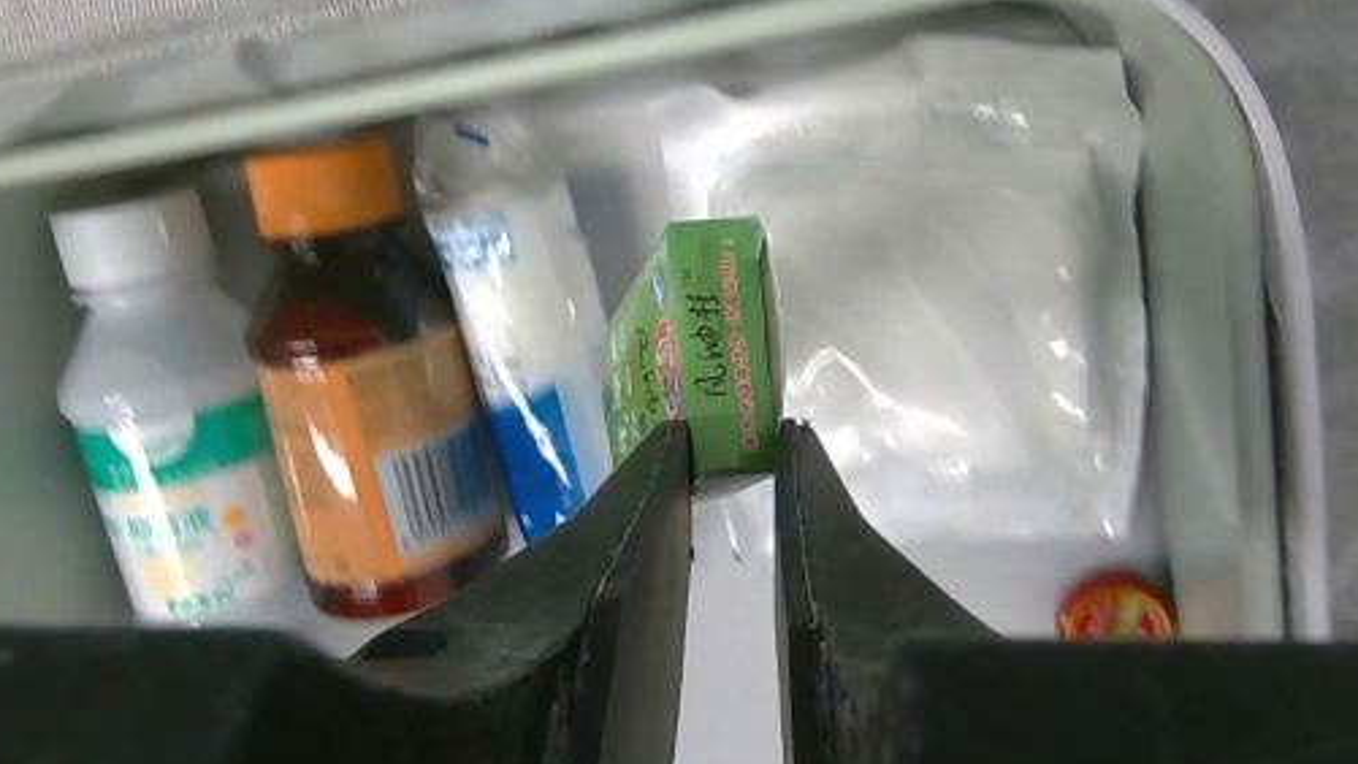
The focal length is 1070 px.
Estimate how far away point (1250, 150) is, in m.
0.14
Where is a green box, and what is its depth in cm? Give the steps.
Position in the image: (692, 353)
Opposite edges: (692, 223), (692, 448)
Size in pixels = 448 - 223 = 225 px
Real size ≈ 3.3 cm
Distance from the camera = focal length * real size / size in pixels = 1070 * 3.3 / 225 = 15.7 cm
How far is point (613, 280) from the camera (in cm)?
24.3
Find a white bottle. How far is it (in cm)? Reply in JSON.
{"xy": [158, 394], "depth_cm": 21.9}
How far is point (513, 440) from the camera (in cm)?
22.1
